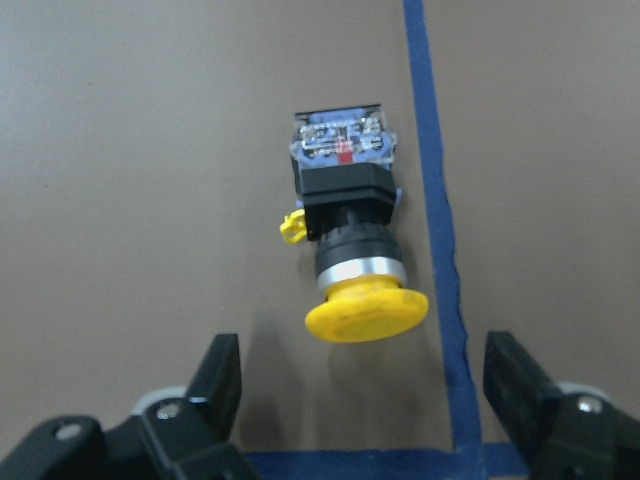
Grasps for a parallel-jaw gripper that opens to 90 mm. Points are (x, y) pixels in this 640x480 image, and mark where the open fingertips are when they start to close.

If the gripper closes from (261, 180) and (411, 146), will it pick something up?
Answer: Yes

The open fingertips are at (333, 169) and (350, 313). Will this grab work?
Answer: No

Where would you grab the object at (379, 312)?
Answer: [[251, 246], [424, 223]]

